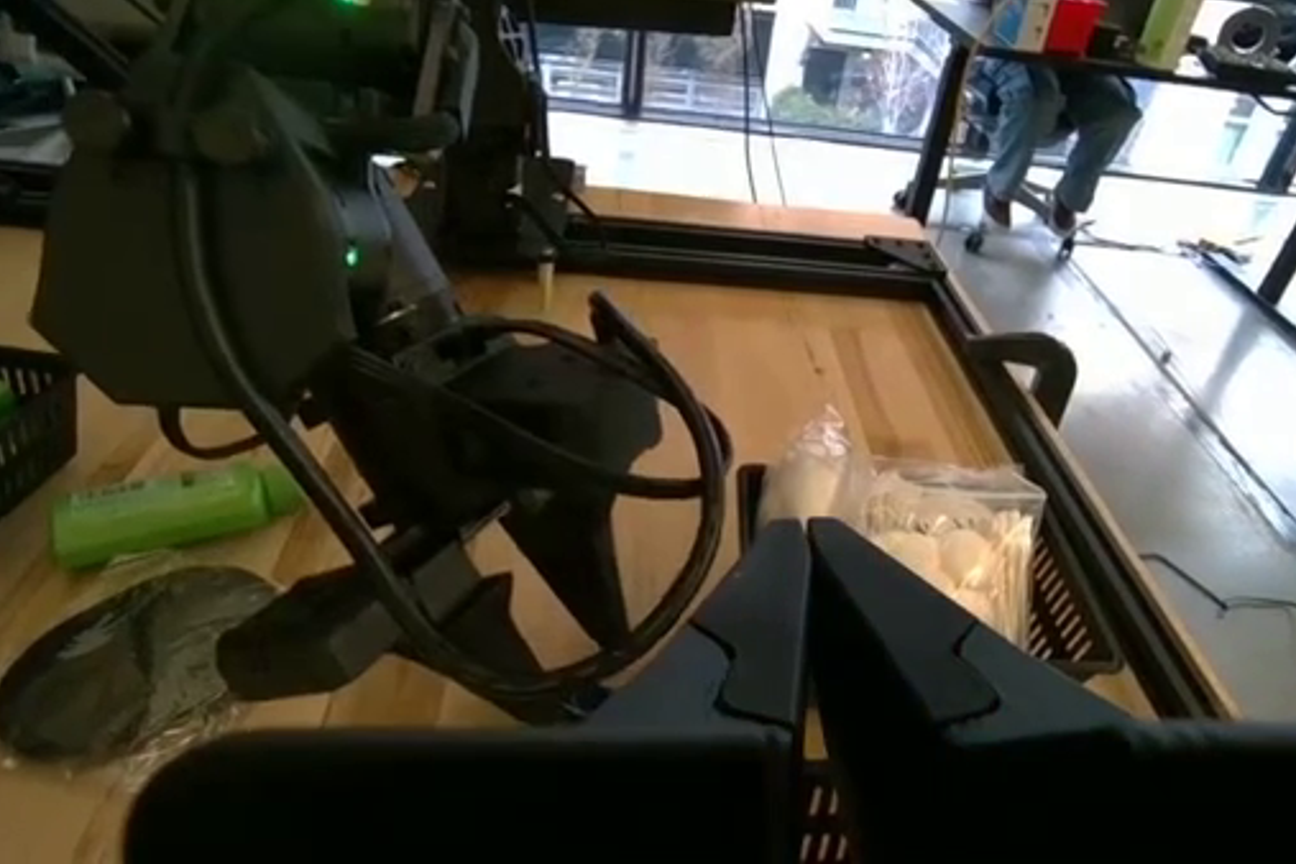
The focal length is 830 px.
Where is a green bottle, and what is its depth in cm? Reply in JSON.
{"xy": [154, 515], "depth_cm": 36.6}
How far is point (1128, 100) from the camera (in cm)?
268.4
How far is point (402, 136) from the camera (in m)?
0.231
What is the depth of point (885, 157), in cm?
361.9
